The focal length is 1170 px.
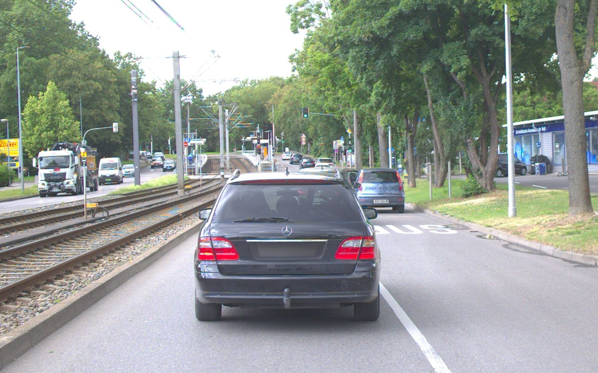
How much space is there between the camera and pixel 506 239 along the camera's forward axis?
24988 millimetres

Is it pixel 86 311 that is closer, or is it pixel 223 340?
pixel 223 340

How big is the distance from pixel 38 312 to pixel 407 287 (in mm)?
5101

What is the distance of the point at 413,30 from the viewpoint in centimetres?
3817

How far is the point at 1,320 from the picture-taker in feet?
37.1

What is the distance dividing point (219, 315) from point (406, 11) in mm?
27731

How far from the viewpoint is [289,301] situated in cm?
1021

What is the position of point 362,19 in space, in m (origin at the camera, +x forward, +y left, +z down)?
(40.97, -2.21, -5.79)

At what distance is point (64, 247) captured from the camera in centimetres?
2230

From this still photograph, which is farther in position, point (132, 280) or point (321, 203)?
point (132, 280)

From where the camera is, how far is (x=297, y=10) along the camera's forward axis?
245 feet

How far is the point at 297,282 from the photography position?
33.7 feet

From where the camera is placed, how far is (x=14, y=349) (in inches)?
356

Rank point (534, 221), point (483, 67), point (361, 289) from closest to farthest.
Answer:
point (361, 289), point (534, 221), point (483, 67)

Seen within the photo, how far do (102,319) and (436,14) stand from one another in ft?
91.7

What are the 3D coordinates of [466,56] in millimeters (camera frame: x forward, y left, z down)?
(37952, -5430, -4184)

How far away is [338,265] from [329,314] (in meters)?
0.48

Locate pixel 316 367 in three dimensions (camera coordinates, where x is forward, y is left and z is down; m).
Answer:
(9.12, -0.14, 1.40)

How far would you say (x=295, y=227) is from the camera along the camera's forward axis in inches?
408

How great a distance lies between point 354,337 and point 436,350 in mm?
928

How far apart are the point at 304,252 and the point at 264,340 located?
3.16 feet

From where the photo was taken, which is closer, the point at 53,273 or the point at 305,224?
the point at 305,224

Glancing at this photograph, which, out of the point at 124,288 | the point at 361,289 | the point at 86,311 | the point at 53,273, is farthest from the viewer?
the point at 53,273
